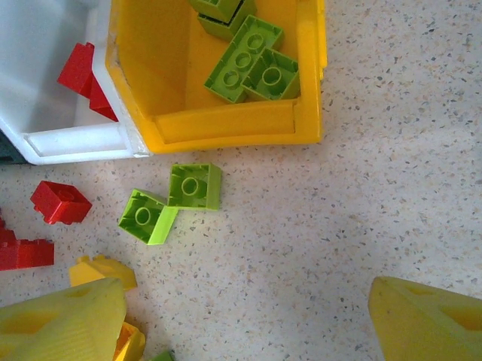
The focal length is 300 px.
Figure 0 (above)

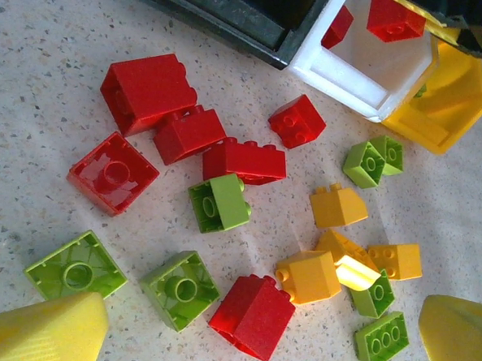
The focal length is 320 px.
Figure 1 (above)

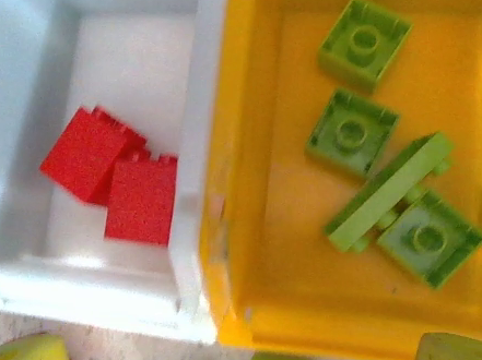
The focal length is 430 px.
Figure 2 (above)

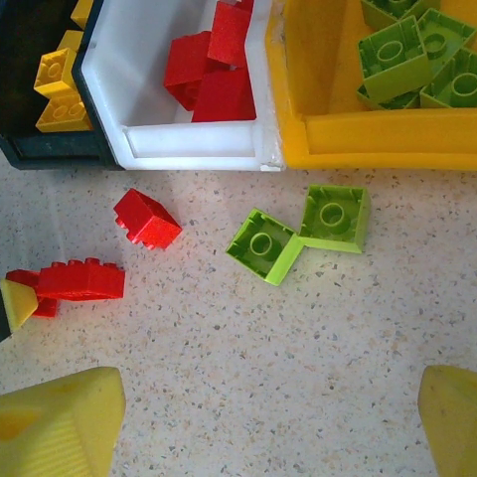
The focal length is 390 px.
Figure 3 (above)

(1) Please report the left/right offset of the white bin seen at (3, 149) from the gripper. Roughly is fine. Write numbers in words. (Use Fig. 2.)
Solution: Left eleven centimetres
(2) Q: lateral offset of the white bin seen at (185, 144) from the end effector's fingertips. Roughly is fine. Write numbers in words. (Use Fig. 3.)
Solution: Left five centimetres
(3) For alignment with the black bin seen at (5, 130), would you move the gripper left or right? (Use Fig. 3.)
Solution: Left
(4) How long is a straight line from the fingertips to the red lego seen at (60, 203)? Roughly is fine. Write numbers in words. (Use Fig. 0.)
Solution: Twenty centimetres
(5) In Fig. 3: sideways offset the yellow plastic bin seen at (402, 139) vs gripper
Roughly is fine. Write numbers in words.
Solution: Right six centimetres
